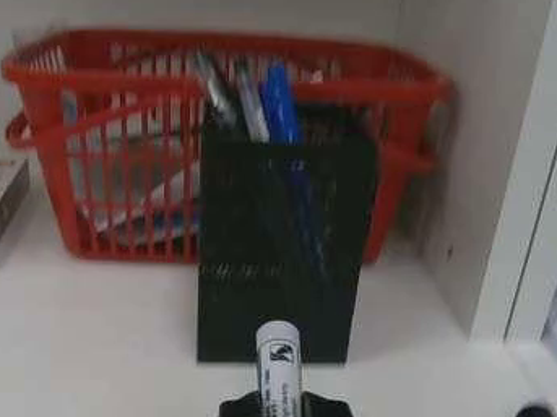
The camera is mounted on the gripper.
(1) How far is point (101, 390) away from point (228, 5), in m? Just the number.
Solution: 0.320
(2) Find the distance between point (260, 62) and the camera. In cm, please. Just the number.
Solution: 49.4
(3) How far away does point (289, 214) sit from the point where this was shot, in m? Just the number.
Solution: 0.268
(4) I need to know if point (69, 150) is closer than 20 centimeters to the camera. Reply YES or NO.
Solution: NO.
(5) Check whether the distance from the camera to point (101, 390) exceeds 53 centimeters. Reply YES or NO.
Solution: NO.
